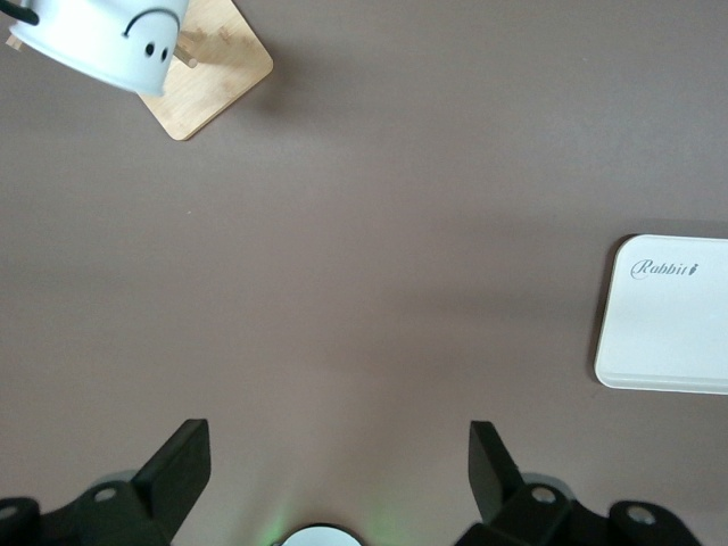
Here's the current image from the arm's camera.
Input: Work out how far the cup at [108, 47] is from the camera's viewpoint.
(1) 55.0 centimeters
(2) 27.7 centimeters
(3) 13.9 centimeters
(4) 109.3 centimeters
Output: 2
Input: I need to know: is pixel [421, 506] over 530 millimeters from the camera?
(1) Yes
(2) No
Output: 1
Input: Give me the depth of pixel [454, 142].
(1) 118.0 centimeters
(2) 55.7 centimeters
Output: 2
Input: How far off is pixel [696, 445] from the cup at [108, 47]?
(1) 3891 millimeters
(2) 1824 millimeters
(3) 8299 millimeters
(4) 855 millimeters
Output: 4
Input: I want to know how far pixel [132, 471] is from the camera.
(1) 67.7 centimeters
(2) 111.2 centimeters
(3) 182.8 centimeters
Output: 1
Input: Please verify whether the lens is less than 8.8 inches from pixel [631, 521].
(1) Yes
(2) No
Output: 1
